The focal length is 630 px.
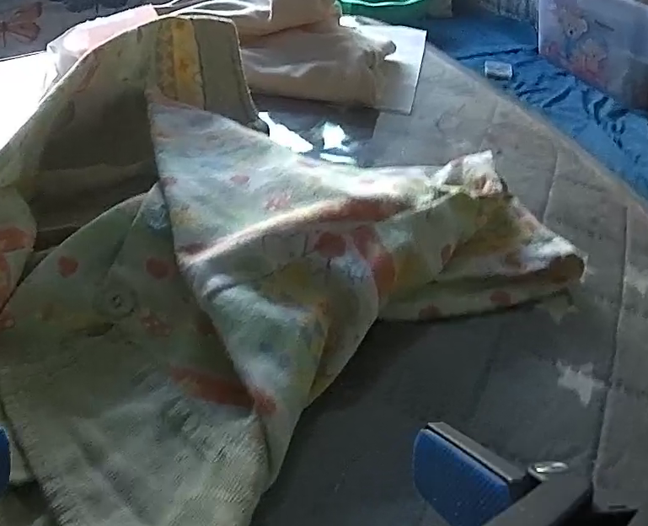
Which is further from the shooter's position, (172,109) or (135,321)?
(172,109)

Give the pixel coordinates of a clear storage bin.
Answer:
[617,31]

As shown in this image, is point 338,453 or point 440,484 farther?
point 338,453

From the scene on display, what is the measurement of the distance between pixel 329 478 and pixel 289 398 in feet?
0.103

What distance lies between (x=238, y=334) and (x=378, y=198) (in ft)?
0.294

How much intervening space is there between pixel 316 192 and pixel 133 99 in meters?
0.128

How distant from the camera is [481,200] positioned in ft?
0.960

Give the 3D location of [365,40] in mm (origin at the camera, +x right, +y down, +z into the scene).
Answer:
(37, -176, 477)

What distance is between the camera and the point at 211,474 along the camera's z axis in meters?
0.180

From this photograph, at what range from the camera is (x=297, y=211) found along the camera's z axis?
0.248m

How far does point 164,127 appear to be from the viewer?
30.8 centimetres

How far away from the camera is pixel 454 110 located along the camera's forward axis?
0.452 meters

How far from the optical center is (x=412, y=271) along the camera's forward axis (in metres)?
0.252

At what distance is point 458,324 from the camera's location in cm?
26.6

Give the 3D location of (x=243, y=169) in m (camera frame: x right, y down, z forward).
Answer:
(-0.037, -0.044, 0.287)

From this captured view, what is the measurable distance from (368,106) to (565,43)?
4.076ft

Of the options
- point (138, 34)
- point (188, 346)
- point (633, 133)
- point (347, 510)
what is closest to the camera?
point (347, 510)

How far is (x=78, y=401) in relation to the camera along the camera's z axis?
20.4 centimetres
